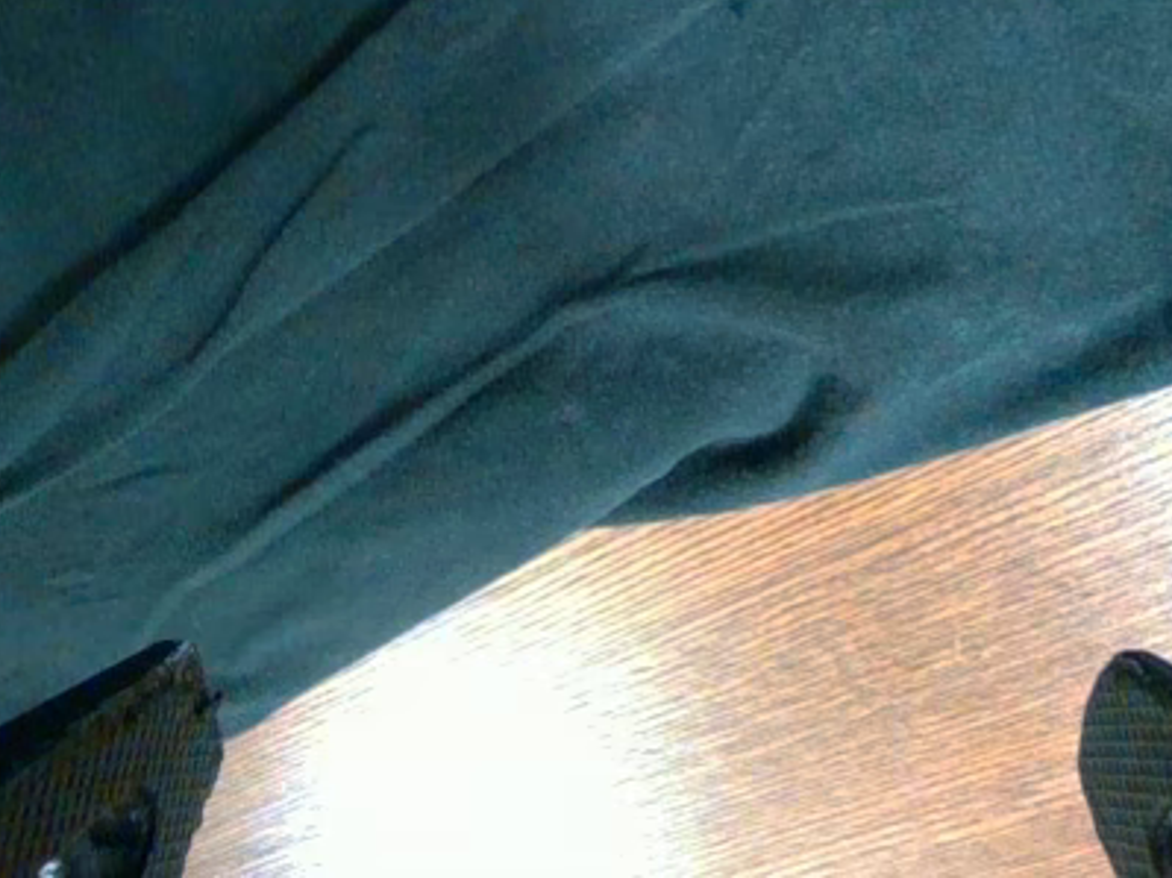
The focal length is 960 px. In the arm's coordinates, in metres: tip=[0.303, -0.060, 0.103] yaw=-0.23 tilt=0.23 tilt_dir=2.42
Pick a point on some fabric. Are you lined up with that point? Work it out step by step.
Fabric: pixel (400, 198)
Where the gripper would land: (762, 348)
Gap right in the image ≈ -0.080 m
Gap up in the image ≈ 0.029 m
Image right, in the arm's axes = (cos(yaw), sin(yaw)) = (cos(-0.23), sin(-0.23)) = (0.974, -0.228)
Image up, in the arm's axes = (-sin(yaw), cos(yaw)) = (0.228, 0.974)
Move = gap right * image right + gap up * image up = -0.080 * (0.974, -0.228) + 0.029 * (0.228, 0.974) = (-0.071, 0.046) m
New position = tip + move = (0.303, -0.060) + (-0.071, 0.046) = (0.232, -0.014) m
Distance to move = sqrt((-0.071)^2 + 0.046^2) = 0.085 m
Lined up (within 0.02 m)? 0.085 >= 0.02, so no
